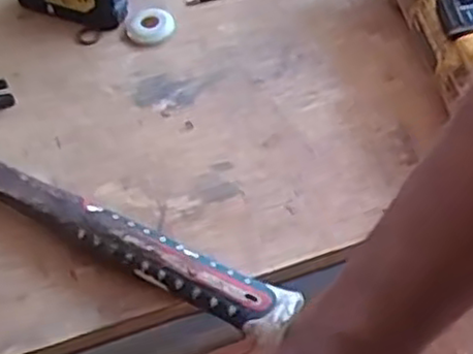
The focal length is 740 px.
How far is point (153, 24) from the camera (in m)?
0.617
